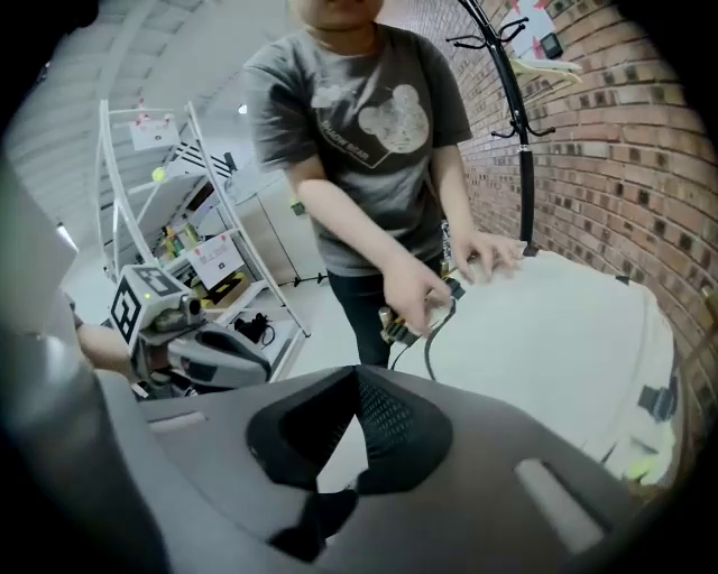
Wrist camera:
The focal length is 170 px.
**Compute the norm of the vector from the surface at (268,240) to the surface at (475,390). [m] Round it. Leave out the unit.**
2.5

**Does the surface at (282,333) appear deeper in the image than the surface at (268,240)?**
No

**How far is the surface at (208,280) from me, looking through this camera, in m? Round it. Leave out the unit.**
0.7

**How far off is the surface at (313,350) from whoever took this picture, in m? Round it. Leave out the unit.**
1.2

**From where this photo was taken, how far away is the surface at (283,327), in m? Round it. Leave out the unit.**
1.3

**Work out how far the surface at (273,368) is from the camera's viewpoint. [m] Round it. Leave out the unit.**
1.0

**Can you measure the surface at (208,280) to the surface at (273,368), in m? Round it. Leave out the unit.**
0.7

